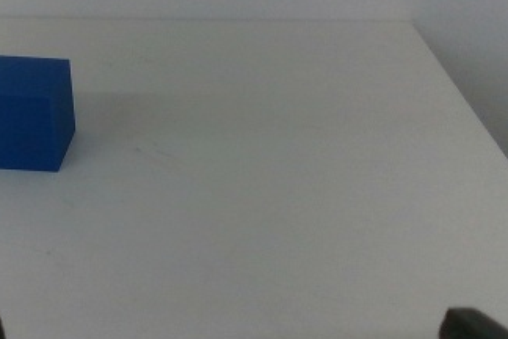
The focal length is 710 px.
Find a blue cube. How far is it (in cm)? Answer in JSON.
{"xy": [18, 112], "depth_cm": 40.7}
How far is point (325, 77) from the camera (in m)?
0.550
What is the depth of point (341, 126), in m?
0.488
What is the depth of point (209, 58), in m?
0.572
